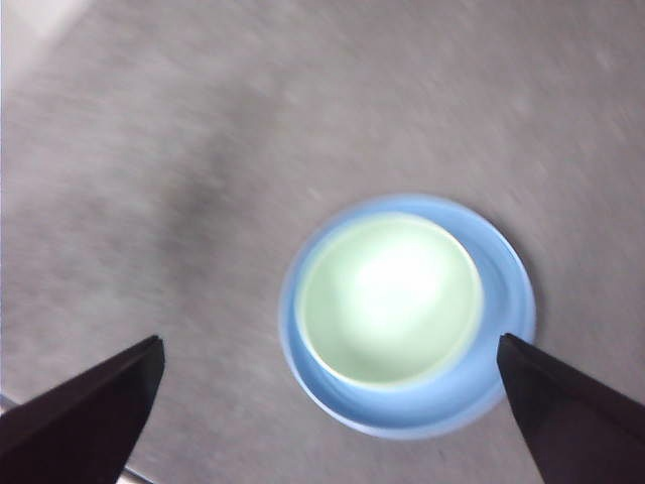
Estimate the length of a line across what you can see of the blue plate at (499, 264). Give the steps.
Physical size ~ 20.0 cm
Edges: (345, 425), (464, 207)
Size in the image = sqrt((464 - 345)**2 + (425 - 207)**2) = 248 px
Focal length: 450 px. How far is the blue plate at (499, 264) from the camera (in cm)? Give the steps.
Distance from the camera = focal length * physical size / size in the image = 450 * 20.0 / 248 = 36.3 cm
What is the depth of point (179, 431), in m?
0.403
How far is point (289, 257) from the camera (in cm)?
44.4
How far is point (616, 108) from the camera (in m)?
0.408
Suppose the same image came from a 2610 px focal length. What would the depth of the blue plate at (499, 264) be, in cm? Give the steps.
Distance from the camera = focal length * physical size / size in the image = 2610 * 20.0 / 248 = 210.5 cm
